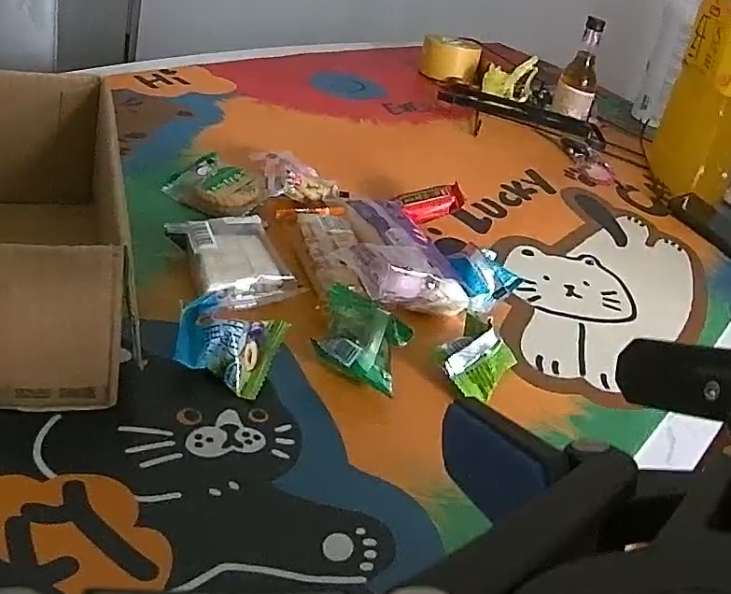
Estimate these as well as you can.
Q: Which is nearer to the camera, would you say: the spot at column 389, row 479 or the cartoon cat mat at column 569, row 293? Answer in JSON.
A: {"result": "spot at column 389, row 479"}
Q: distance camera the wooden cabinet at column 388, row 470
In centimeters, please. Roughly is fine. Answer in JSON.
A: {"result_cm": null}
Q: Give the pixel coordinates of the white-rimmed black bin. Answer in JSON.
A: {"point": null}
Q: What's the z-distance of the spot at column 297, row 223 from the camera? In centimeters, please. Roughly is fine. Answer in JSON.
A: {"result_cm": 47}
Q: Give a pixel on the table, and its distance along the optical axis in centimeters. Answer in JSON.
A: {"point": [690, 441], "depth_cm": 41}
